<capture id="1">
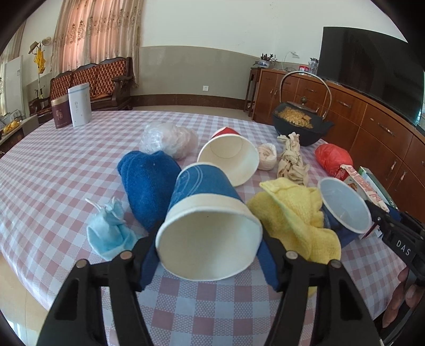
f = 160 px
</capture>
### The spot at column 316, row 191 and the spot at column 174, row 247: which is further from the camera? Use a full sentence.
Comparing the spot at column 316, row 191 with the spot at column 174, row 247, the object at greater depth is the spot at column 316, row 191.

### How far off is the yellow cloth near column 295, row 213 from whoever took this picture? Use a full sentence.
The range from the camera to the yellow cloth near column 295, row 213 is 10.5 cm.

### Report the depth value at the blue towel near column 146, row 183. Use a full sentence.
The z-distance from the camera to the blue towel near column 146, row 183 is 14.1 cm.

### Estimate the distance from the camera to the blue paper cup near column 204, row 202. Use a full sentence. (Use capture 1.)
Measured from the camera, the blue paper cup near column 204, row 202 is 8.4 cm away.

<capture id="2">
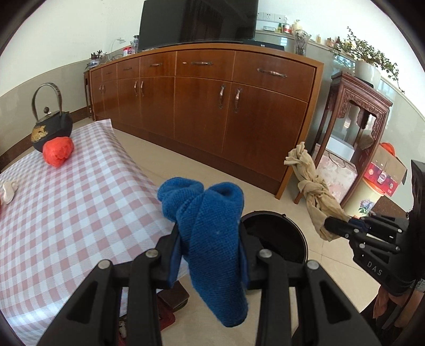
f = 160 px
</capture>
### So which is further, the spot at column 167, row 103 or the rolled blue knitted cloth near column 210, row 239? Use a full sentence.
Comparing how far the spot at column 167, row 103 and the rolled blue knitted cloth near column 210, row 239 are from the camera, the farther is the spot at column 167, row 103.

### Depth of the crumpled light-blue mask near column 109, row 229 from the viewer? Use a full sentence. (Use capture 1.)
From the look of it, the crumpled light-blue mask near column 109, row 229 is 8.8 cm from the camera.

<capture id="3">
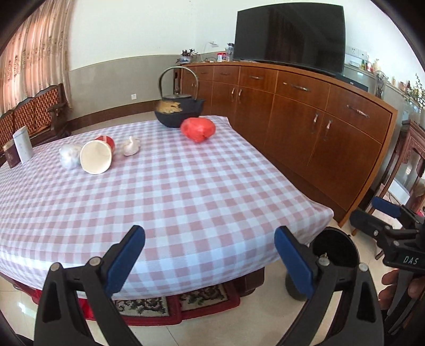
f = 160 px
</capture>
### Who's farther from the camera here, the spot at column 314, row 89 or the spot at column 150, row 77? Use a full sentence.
Ranking the spot at column 314, row 89 and the spot at column 150, row 77 by depth, the farther comes out as the spot at column 150, row 77.

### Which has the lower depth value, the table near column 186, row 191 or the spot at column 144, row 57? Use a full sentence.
Of the table near column 186, row 191 and the spot at column 144, row 57, the camera is closer to the table near column 186, row 191.

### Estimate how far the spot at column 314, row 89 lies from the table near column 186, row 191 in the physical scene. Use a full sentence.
Going straight from the table near column 186, row 191 to the spot at column 314, row 89 covers 92.3 cm.

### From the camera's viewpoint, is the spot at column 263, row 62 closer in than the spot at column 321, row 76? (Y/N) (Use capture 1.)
N.

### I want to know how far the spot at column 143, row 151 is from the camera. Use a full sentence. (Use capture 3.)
Along the camera's viewing axis, the spot at column 143, row 151 is 34.5 cm out.

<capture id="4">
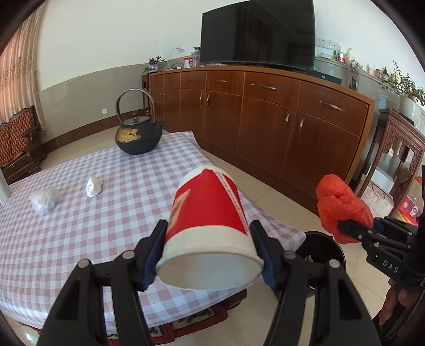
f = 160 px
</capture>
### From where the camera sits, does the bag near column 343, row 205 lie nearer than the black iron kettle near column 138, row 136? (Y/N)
Y.

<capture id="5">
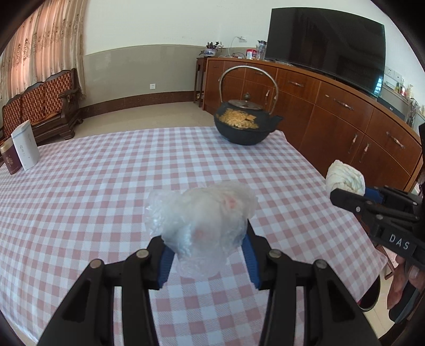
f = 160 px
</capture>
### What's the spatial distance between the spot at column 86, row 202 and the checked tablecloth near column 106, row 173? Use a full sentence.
Going straight from the spot at column 86, row 202 to the checked tablecloth near column 106, row 173 covers 7.6 cm.

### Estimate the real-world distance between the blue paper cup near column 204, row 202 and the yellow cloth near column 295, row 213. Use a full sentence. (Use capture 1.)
The vector from the blue paper cup near column 204, row 202 to the yellow cloth near column 295, row 213 has a length of 7.0 cm.

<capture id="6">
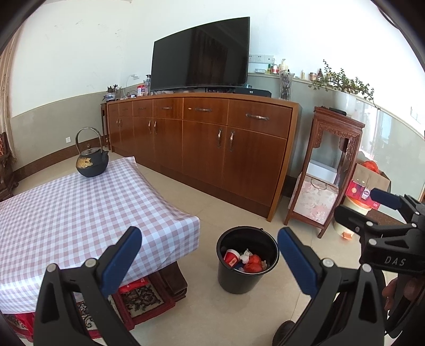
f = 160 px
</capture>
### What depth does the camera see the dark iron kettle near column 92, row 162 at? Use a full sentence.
The dark iron kettle near column 92, row 162 appears at a camera distance of 48.1 cm.

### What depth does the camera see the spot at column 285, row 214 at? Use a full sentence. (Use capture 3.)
Along the camera's viewing axis, the spot at column 285, row 214 is 21.1 cm out.

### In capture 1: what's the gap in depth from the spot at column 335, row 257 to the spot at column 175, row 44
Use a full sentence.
Depth-wise, the spot at column 175, row 44 exceeds the spot at column 335, row 257 by 158.7 cm.

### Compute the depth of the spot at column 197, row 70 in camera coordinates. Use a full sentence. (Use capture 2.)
The distance between the lens and the spot at column 197, row 70 is 73.8 cm.

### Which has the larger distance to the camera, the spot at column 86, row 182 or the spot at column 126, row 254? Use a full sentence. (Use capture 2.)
Comparing the spot at column 126, row 254 and the spot at column 86, row 182, the more distant object is the spot at column 86, row 182.

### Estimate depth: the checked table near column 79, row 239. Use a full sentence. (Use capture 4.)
The checked table near column 79, row 239 has a depth from the camera of 20.2 cm.

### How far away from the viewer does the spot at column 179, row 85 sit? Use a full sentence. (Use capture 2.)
The image puts the spot at column 179, row 85 at a depth of 84.6 cm.

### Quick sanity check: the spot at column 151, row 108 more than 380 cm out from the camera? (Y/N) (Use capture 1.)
N.

